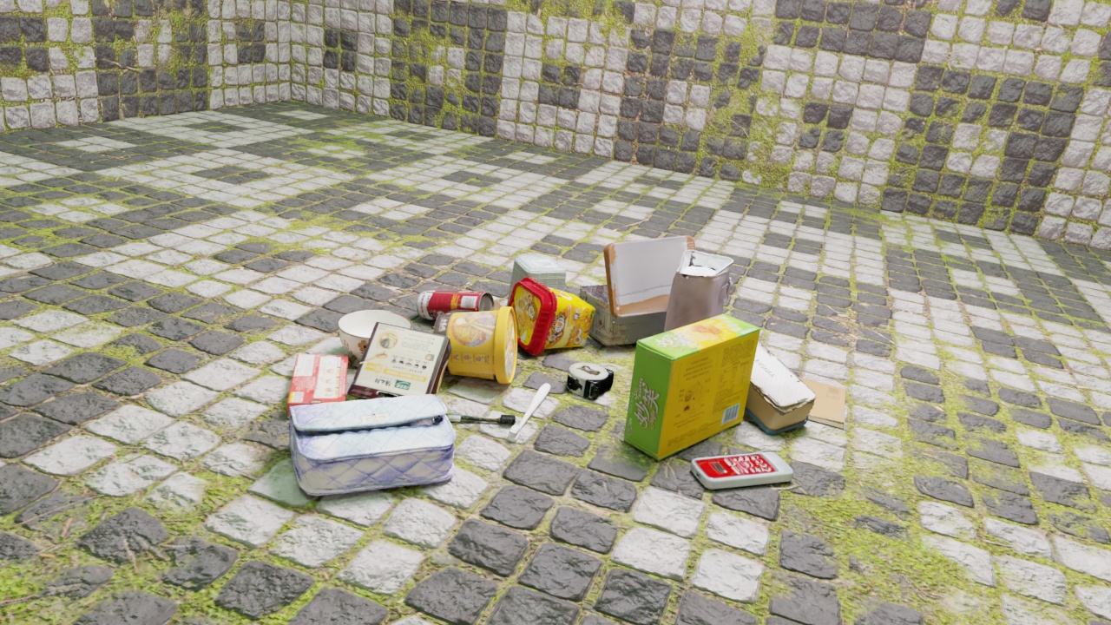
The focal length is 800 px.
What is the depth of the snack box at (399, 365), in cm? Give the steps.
Edge pixels: (348, 394), (448, 337)
Real size across the line of sight ≈ 16.3 cm
Size in pixels = √((448 − 348)² + (394 − 337)²) = 115 px
Depth = focal length × real size ÷ size in pixels = 800 × 16.3 ÷ 115 = 113.4 cm
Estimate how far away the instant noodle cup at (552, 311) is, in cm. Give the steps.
Edge pixels: (512, 311), (594, 311)
Real size across the line of sight ≈ 14.3 cm
Size in pixels = 594 − 512 = 82 px
Depth = focal length × real size ÷ size in pixels = 800 × 14.3 ÷ 82 = 139.5 cm
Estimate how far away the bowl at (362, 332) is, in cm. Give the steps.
Edge pixels: (349, 355), (406, 318)
Real size across the line of sight ≈ 10.7 cm
Size in pixels = √((406 − 349)² + (355 − 318)²) = 68 px
Depth = focal length × real size ÷ size in pixels = 800 × 10.7 ÷ 68 = 125.9 cm
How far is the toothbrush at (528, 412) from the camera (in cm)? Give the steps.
Edge pixels: (548, 383), (508, 440)
Real size across the line of sight ≈ 10.1 cm
Size in pixels = √((548 − 508)² + (440 − 383)²) = 70 px
Depth = focal length × real size ÷ size in pixels = 800 × 10.1 ÷ 70 = 115.4 cm
